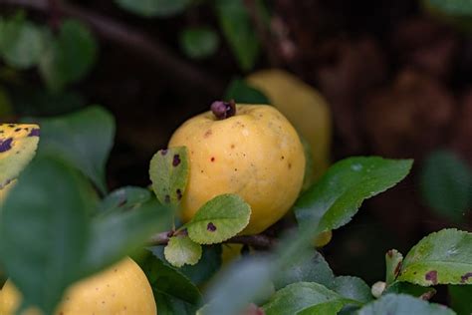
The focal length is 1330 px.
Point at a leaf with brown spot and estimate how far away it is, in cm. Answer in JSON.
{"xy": [169, 174], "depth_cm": 41.0}
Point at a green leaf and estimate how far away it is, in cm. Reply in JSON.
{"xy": [348, 189], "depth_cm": 42.3}
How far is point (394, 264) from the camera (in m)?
0.391
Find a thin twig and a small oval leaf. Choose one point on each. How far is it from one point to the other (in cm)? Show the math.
Thin twig: pixel (236, 239), depth: about 41.5 cm
Small oval leaf: pixel (219, 219), depth: about 39.2 cm
Gap across the image: about 0.9 cm
Depth gap = 41.5 - 39.2 = 2.3 cm
Total distance = sqrt(gap across the image^2 + depth gap^2) = sqrt(0.9^2 + 2.3^2) = 2.5 cm
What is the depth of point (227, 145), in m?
0.402
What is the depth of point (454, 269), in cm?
37.8
